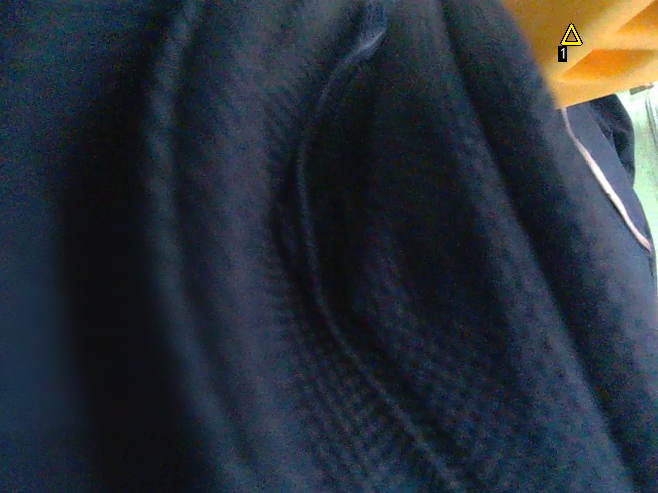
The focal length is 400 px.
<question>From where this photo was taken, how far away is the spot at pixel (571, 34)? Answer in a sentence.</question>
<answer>I'd say 0.060 m.</answer>
